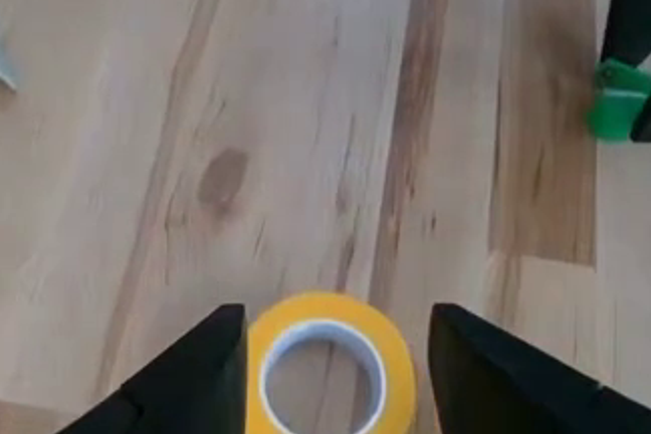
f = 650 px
| TCP approach offset of the yellow tape roll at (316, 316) (m) | 0.102 |
